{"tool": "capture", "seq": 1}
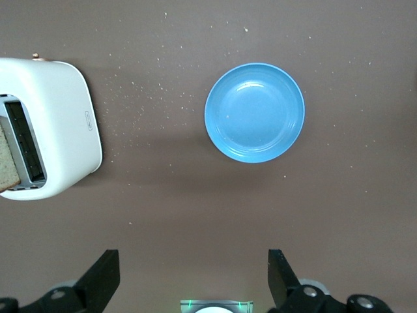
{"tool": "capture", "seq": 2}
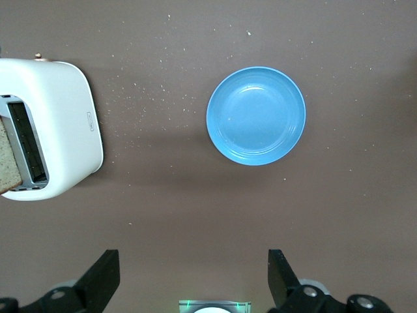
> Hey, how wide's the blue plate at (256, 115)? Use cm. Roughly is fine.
20 centimetres
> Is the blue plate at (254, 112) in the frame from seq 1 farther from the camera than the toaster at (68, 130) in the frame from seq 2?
Yep
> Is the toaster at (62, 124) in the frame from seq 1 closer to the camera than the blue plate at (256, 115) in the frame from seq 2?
Yep
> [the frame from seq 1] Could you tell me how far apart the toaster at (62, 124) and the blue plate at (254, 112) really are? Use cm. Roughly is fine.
35 centimetres
